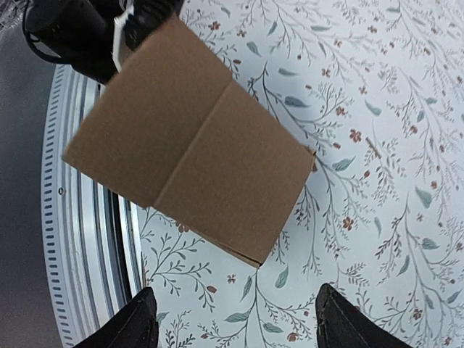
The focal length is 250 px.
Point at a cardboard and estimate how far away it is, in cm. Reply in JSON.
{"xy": [175, 137], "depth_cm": 13.8}
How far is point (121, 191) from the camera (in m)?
0.125
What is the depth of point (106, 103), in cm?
11.2
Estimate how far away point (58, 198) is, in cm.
29.5
